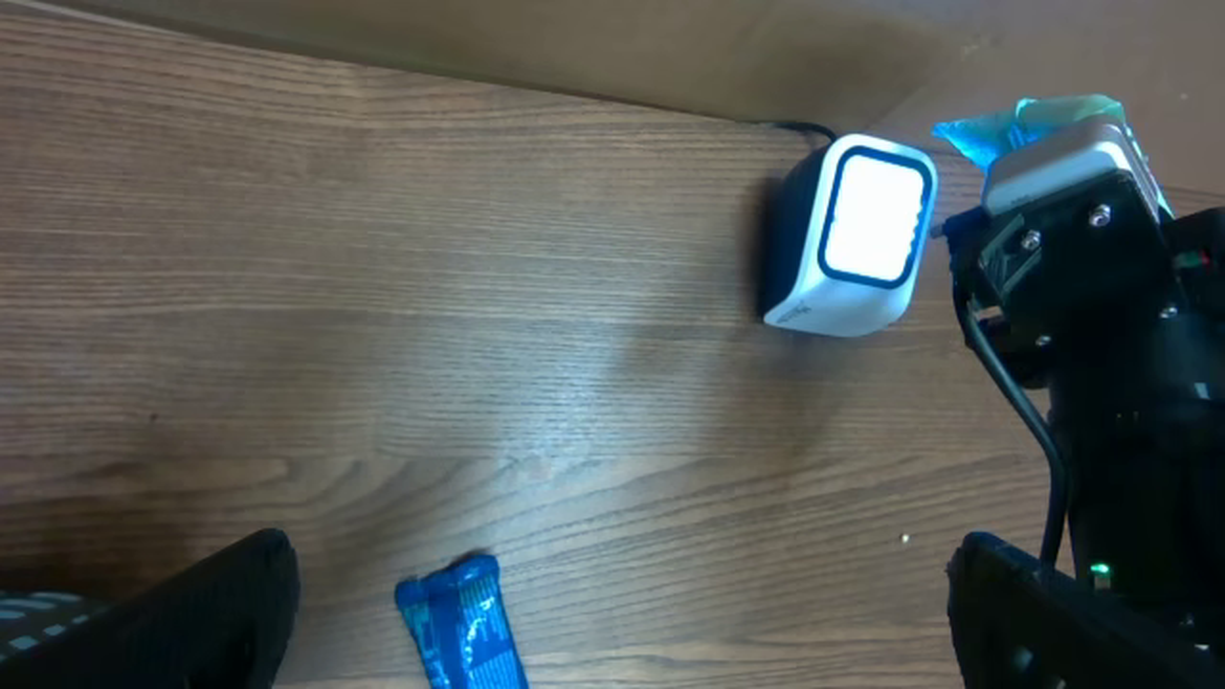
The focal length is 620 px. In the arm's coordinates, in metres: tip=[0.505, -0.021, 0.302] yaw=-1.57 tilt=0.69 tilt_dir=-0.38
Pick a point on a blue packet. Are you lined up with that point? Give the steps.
Blue packet: pixel (448, 603)
Where the gripper would land if lowered vertically: (465, 483)
Offset right in the picture ~ -0.007 m
Offset up in the picture ~ -0.067 m
Picture right, in the arm's axes = (cos(yaw), sin(yaw)) = (cos(-1.57), sin(-1.57)) = (0.001, -1.000)
Picture up, in the arm's axes = (-sin(yaw), cos(yaw)) = (1.000, 0.001)
Move = offset right * picture right + offset up * picture up = -0.007 * (0.001, -1.000) + (-0.067) * (1.000, 0.001) = (-0.067, 0.007) m
Target = tip + move = (0.505, -0.021) + (-0.067, 0.007) = (0.438, -0.014) m
Length of the move = sqrt((-0.067)**2 + 0.007**2) = 0.067 m
Lined up (within 0.02 m)? 0.067 >= 0.02, so no
